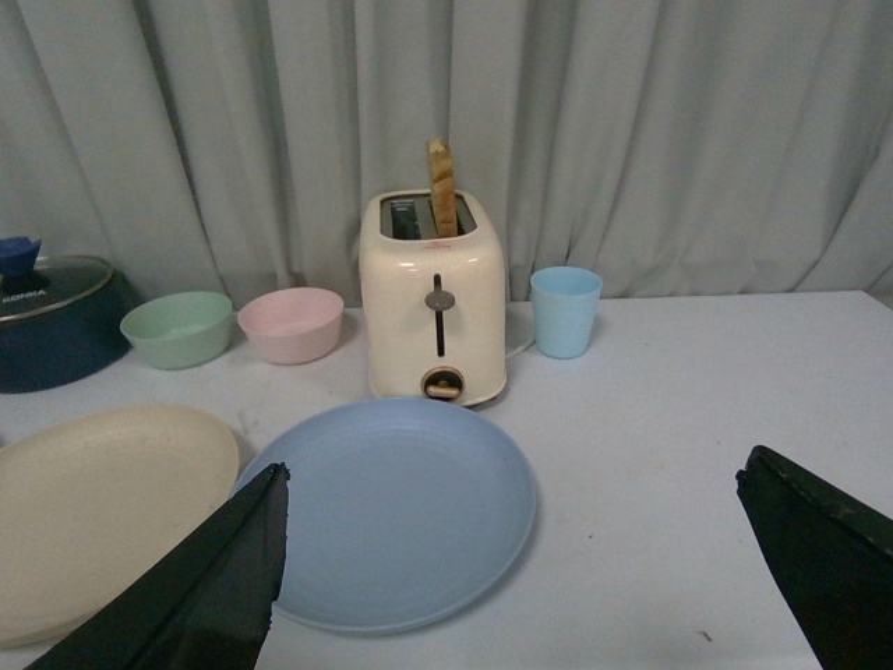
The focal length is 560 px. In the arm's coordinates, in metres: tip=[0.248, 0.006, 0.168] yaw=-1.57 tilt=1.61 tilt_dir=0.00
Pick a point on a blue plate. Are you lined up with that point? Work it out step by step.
Blue plate: pixel (413, 494)
Going straight down, the gripper lands: below the image
Offset right in the image ~ -0.042 m
Offset up in the image ~ 0.258 m
Image right, in the arm's axes = (cos(yaw), sin(yaw)) = (cos(-1.57), sin(-1.57)) = (0.001, -1.000)
Image up, in the arm's axes = (-sin(yaw), cos(yaw)) = (1.000, 0.001)
Move = offset right * image right + offset up * image up = -0.042 * (0.001, -1.000) + 0.258 * (1.000, 0.001) = (0.258, 0.042) m
Goal = tip + move = (0.248, 0.006) + (0.258, 0.042) = (0.506, 0.048) m
Length of the move = sqrt(0.258**2 + 0.042**2) = 0.261 m
Lined up (within 0.02 m)? 0.261 >= 0.02, so no
